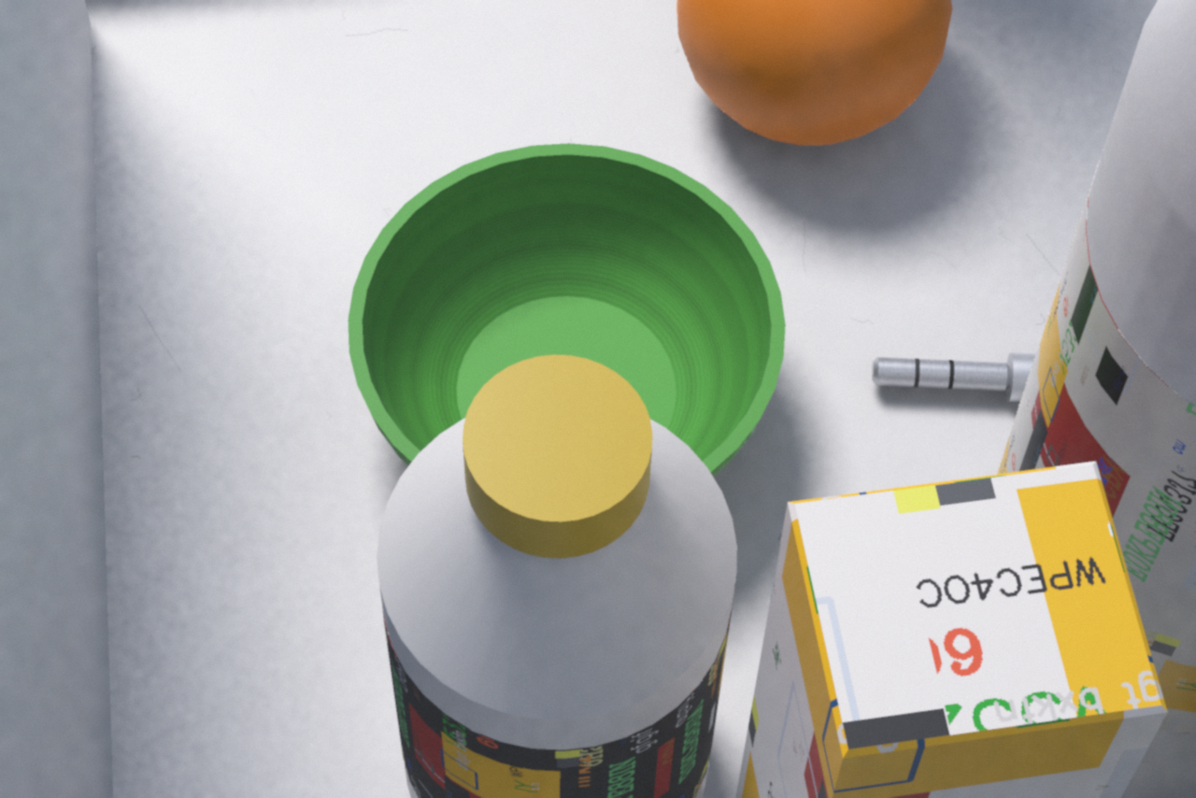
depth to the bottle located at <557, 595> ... 0.409 metres
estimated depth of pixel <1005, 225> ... 0.582 metres
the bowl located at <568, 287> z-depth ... 0.565 metres
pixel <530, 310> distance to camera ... 0.564 metres
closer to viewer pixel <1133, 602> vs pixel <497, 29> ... pixel <1133, 602>
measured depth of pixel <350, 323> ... 0.528 metres
